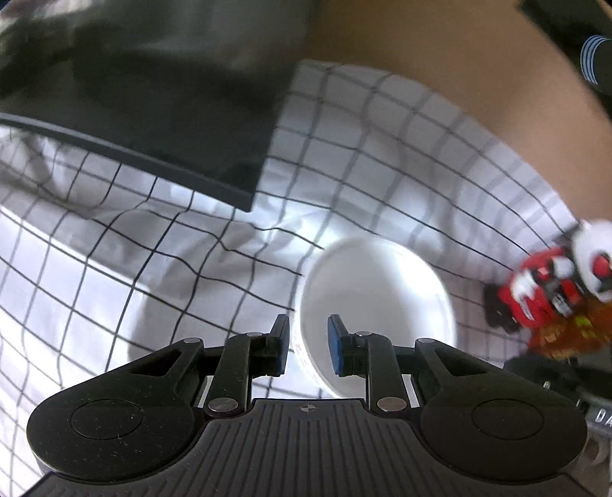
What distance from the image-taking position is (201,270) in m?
0.233

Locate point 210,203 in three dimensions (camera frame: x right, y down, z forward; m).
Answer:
(-0.099, -0.051, 0.281)

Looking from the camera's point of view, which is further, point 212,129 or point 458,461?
point 212,129

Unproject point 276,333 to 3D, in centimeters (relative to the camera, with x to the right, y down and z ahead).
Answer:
(-1.2, 3.3, 11.1)

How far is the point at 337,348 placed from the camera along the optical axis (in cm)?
10.9

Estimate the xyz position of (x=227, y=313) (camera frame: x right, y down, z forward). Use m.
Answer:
(-0.070, 0.054, 0.243)

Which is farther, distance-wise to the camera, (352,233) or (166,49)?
(352,233)

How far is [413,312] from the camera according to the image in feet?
0.851

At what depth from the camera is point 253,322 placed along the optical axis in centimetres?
25.4

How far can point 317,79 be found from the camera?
232 millimetres

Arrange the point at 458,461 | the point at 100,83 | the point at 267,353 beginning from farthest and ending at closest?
the point at 100,83 > the point at 267,353 > the point at 458,461

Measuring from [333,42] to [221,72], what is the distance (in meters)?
0.145

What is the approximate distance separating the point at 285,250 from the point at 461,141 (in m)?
0.232

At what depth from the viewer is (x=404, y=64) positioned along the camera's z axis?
21.5cm

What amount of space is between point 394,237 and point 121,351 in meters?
0.281

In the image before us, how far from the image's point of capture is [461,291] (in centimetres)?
36.2

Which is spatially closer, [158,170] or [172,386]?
[172,386]

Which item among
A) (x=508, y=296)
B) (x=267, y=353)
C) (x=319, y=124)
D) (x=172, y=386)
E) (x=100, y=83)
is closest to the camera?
(x=172, y=386)

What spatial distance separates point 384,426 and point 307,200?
0.254 meters

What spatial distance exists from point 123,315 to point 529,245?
51.8 centimetres

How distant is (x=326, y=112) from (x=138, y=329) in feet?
0.799

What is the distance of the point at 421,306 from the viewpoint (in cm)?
25.6

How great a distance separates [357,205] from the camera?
0.299m
